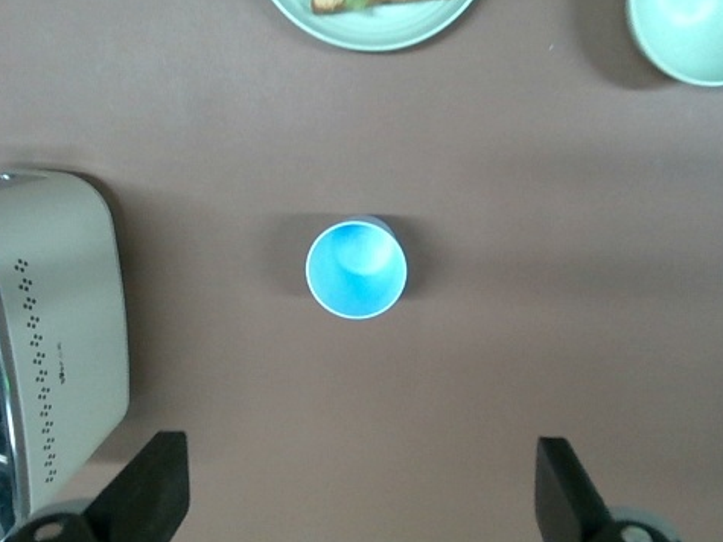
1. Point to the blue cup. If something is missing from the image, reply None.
column 358, row 270
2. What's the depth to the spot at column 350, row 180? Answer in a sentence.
Its depth is about 52 cm.
